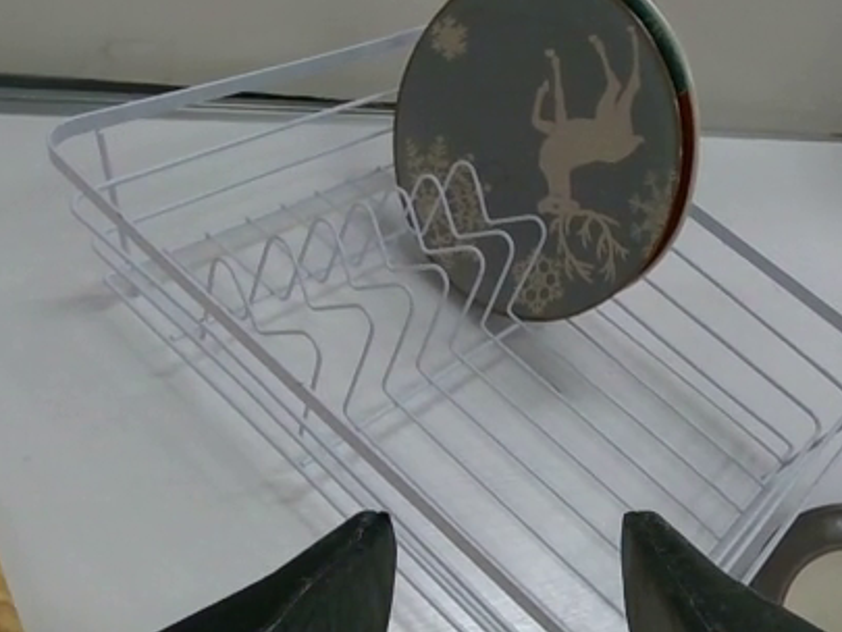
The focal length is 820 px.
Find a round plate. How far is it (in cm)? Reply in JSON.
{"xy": [537, 82], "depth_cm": 49.3}
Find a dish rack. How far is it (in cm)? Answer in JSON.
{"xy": [693, 402], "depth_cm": 59.4}
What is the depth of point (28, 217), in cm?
50.7
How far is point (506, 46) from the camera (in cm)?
49.5
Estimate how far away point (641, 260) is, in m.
0.499
